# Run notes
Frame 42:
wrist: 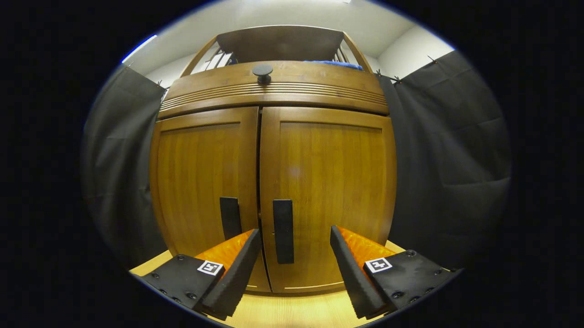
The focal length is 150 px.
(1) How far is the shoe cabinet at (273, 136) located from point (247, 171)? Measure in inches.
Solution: 3.3
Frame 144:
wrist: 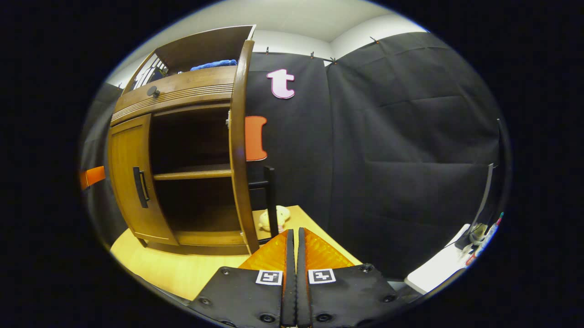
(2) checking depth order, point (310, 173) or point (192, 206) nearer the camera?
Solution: point (192, 206)
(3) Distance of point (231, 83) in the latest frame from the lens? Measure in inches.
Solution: 13.7
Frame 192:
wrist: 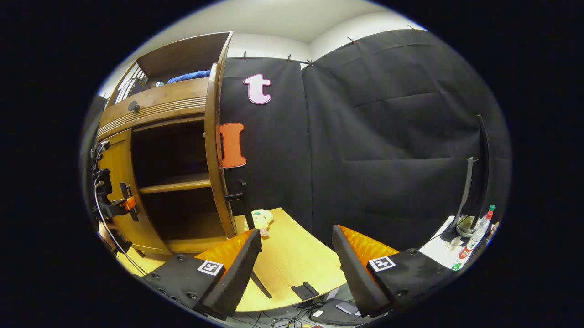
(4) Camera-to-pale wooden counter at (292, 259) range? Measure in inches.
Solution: 18.4
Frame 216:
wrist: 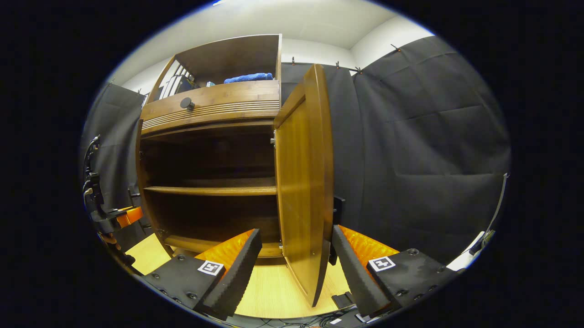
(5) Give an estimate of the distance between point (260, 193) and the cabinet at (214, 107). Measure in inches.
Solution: 13.4
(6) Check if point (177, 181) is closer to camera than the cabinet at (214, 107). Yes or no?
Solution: No.
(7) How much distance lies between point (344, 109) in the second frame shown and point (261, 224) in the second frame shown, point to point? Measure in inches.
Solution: 42.0
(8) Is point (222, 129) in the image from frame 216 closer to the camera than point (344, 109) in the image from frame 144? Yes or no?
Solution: Yes.
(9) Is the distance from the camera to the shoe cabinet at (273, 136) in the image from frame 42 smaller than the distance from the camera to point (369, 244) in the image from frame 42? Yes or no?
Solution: No.
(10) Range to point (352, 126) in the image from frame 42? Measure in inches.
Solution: 10.3
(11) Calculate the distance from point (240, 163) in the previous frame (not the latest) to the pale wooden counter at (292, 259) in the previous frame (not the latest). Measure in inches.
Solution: 30.4
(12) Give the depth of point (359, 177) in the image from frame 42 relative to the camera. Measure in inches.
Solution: 10.3
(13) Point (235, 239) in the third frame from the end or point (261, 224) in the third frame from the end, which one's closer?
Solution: point (235, 239) in the third frame from the end
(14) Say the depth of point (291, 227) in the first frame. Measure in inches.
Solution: 8.7
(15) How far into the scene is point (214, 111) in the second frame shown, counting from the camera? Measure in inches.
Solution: 15.7
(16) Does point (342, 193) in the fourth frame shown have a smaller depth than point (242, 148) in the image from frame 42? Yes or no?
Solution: No.
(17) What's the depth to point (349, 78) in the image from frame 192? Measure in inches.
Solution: 29.8
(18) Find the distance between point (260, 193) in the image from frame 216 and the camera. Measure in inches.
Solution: 16.4
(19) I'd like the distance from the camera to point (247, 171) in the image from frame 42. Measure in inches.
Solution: 9.5
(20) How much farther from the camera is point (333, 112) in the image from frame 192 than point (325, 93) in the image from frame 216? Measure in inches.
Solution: 32.0
